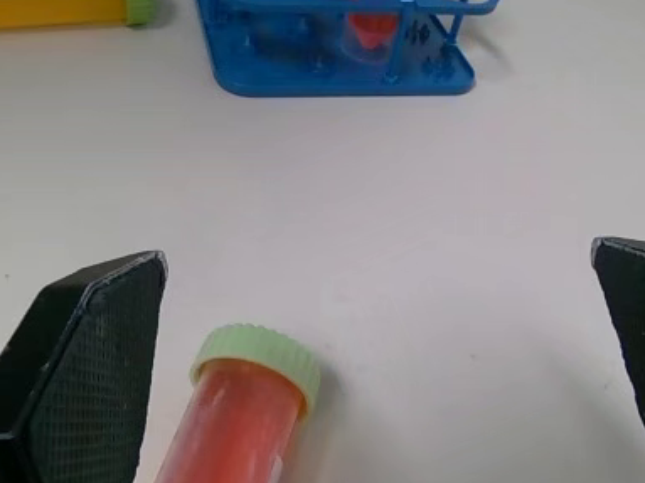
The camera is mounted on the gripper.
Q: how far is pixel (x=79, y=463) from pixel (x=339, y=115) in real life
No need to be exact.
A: 25 cm.
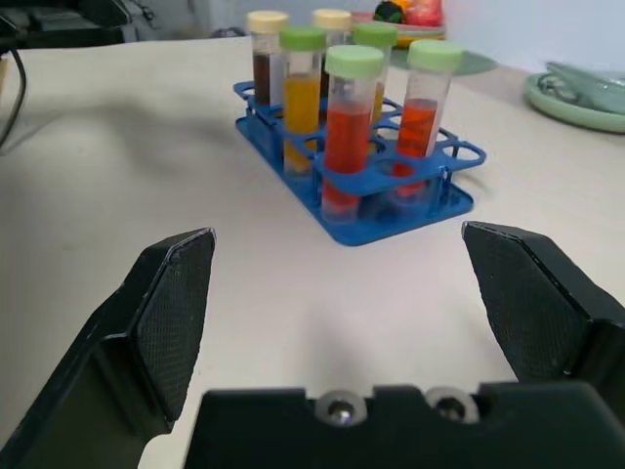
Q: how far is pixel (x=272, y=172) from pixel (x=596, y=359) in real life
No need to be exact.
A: 30 cm.
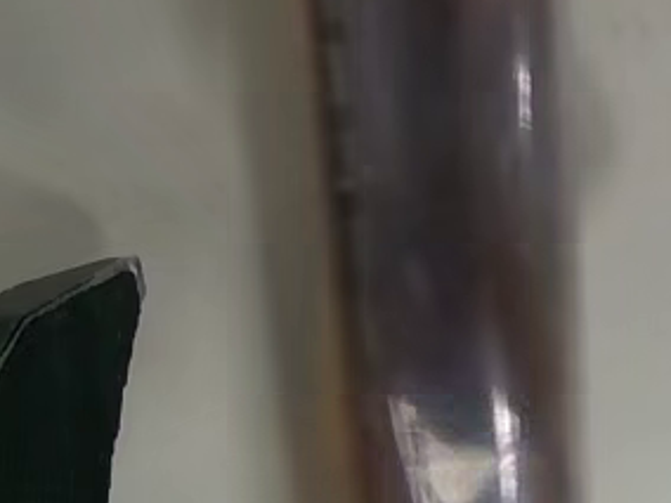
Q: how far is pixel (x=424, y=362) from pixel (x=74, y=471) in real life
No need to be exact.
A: 4 cm.
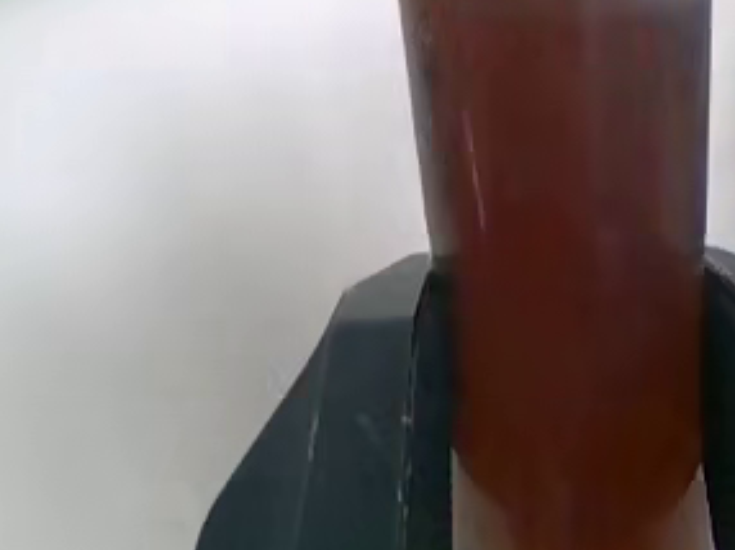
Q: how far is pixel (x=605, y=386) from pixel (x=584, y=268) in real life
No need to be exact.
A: 1 cm.
